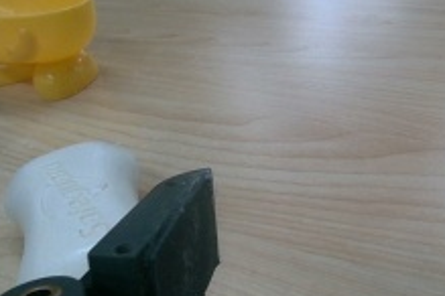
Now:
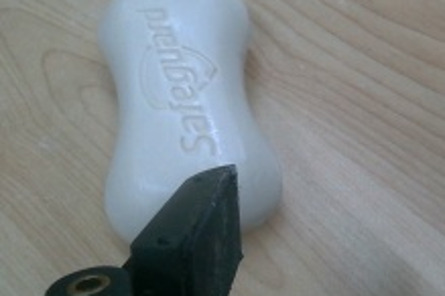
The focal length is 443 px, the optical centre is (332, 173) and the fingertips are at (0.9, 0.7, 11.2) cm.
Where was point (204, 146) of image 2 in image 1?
[100, 230]
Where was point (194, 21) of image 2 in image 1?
[85, 161]
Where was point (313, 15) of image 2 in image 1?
[193, 156]
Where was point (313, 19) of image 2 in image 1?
[194, 158]
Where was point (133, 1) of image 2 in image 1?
[33, 163]
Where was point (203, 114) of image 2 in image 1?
[97, 211]
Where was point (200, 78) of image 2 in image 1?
[93, 191]
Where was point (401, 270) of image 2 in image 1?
out of view
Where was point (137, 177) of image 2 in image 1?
[44, 259]
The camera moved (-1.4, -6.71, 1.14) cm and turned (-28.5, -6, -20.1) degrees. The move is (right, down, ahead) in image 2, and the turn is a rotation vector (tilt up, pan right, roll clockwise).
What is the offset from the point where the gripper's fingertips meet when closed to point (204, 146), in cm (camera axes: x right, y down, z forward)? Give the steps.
Match in image 1: (100, 230)
Lens distortion: small
With the camera's turn undone = (100, 230) rotated by (28.5, 6, 20.1) degrees = (170, -75)
Parallax in y = -75 − 146 = -221 px
Pixels from centre = -75 − 173 = -248 px
Depth = (focal length × move down − pixels from centre × move ahead) / parallax = (443 × (-6.71) − (-248) × 1.14) / (-221) = (-2972.53 − (-282.72)) / (-221) = -2689.81 / (-221) = 12.2 cm
Right of the camera = (x − centre x) × depth / focal length = (204 − 332) × 12.2 / 443 = -3.5 cm
Down from the camera = (y − centre y) × depth / focal length = (146 − 173) × 12.2 / 443 = -0.7 cm
From the fingertips = (right, down, depth) − fingertips = (-3.5, -0.7, 12.2) − (0.9, 0.7, 11.2) = (-4.4, -1.4, 1.0) cm
Between the fingers? maybe
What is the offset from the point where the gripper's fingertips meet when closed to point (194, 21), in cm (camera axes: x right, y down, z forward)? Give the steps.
Match in image 1: (85, 161)
Lens distortion: small
With the camera's turn undone = (85, 161) rotated by (28.5, 6, 20.1) degrees = (164, -168)
Parallax in y = -168 − 21 = -189 px
Pixels from centre = -168 − 173 = -341 px
Depth = (focal length × move down − pixels from centre × move ahead) / parallax = (443 × (-6.71) − (-341) × 1.14) / (-189) = (-2972.53 − (-388.74)) / (-189) = -2583.79 / (-189) = 13.7 cm
Right of the camera = (x − centre x) × depth / focal length = (194 − 332) × 13.7 / 443 = -4.3 cm
Down from the camera = (y − centre y) × depth / focal length = (21 − 173) × 13.7 / 443 = -4.7 cm
From the fingertips = (right, down, depth) − fingertips = (-4.3, -4.7, 13.7) − (0.9, 0.7, 11.2) = (-5.2, -5.4, 2.5) cm
Between the fingers? no
